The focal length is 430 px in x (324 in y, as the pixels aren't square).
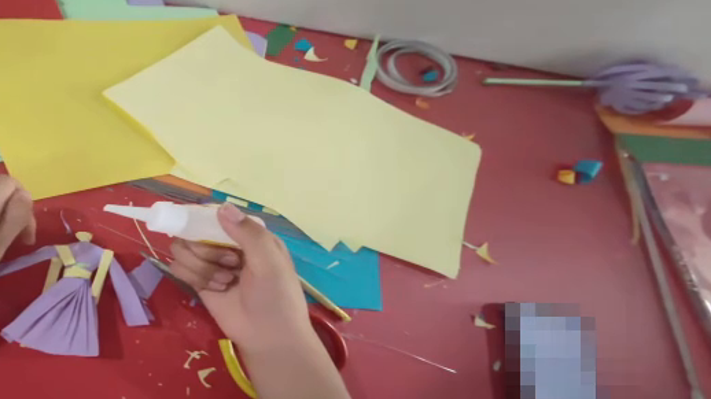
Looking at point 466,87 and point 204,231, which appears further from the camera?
point 466,87

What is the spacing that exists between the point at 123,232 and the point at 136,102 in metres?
0.160

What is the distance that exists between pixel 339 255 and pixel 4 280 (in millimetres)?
296

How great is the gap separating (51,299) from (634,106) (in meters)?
0.738

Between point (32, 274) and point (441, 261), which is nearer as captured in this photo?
point (32, 274)

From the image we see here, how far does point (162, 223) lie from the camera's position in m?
0.242

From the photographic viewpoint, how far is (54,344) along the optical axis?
22.5 centimetres

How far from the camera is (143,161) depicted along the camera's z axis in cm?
35.3

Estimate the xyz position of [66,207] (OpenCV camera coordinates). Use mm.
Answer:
(-205, 2, 296)

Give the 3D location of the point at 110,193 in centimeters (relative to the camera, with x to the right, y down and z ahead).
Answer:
(-17.9, -1.4, 32.5)

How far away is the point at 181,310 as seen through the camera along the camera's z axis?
0.322m

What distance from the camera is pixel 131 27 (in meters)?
0.397

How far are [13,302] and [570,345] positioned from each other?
519 mm

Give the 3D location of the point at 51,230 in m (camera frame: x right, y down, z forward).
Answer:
(-0.210, 0.025, 0.279)

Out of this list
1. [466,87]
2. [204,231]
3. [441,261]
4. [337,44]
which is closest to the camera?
[204,231]

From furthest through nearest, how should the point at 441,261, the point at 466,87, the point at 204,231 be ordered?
the point at 466,87
the point at 441,261
the point at 204,231

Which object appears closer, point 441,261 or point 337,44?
point 441,261

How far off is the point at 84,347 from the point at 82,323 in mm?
21

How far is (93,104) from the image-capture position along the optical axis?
33.9 centimetres

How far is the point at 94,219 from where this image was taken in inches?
12.12

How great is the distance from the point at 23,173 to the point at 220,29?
0.294m

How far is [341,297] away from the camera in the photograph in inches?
16.67

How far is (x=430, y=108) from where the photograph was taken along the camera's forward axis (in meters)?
0.605
